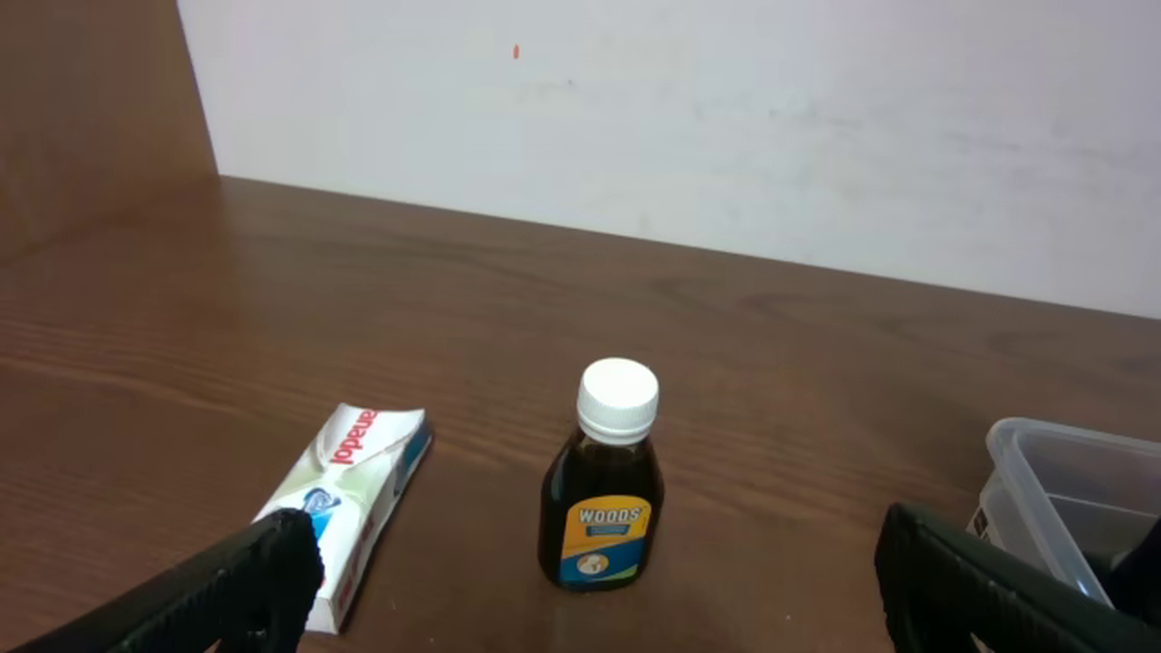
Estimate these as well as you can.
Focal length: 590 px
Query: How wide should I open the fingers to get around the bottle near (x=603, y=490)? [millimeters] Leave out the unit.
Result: 47
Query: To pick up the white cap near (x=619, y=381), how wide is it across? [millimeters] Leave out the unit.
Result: 30
